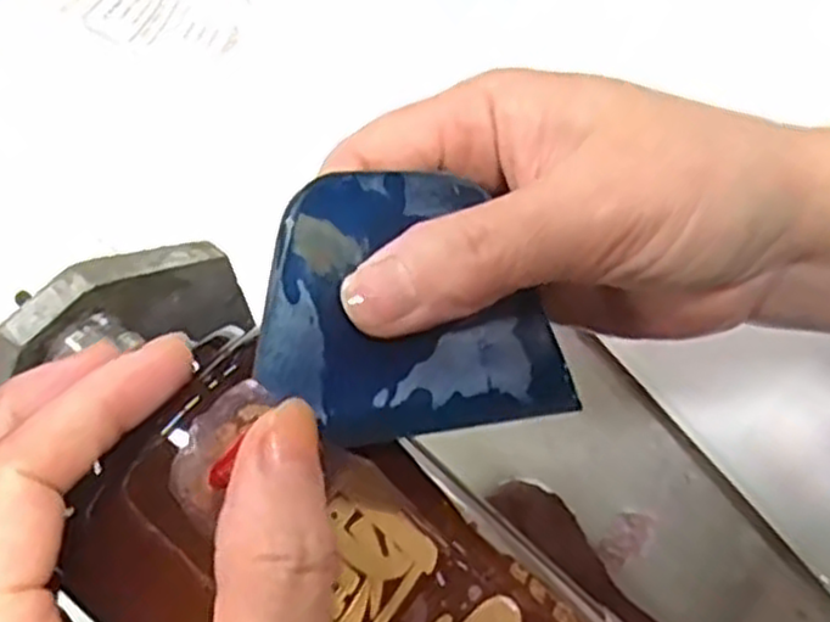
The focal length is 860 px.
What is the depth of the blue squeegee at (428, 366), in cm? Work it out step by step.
Edges: (252, 374), (571, 374)
Physical size ≈ 7.2 cm
Size in pixels = 571 - 252 = 319 px
Distance from the camera = focal length × physical size / size in pixels = 860 × 7.2 / 319 = 19.4 cm
